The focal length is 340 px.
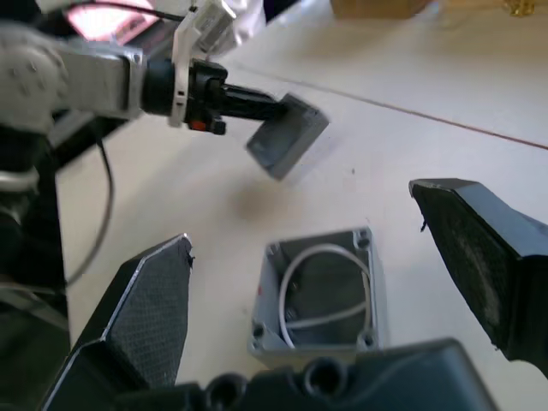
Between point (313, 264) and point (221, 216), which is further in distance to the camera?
point (221, 216)

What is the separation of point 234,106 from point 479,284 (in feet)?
0.847

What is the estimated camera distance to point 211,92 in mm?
284

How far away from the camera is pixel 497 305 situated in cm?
6.7

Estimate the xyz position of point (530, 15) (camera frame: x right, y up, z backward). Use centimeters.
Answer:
(27.9, 20.5, -36.2)

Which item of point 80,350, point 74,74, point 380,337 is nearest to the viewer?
point 80,350

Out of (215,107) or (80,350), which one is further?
(215,107)

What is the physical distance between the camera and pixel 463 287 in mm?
80

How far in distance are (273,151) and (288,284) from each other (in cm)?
12.7

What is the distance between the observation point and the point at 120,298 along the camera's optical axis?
70 mm

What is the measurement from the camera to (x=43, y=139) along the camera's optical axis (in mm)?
269

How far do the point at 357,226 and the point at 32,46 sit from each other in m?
0.261

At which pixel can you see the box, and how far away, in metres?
(317, 295), 0.218 metres

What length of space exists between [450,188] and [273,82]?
0.443 m

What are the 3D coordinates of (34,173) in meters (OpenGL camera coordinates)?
(-0.208, 0.026, -0.287)

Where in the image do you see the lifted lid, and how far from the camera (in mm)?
(288, 137), 298 mm

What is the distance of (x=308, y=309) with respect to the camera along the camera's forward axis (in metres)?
0.214

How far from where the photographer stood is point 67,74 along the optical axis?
0.248 metres

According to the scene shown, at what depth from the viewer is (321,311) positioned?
0.211 m
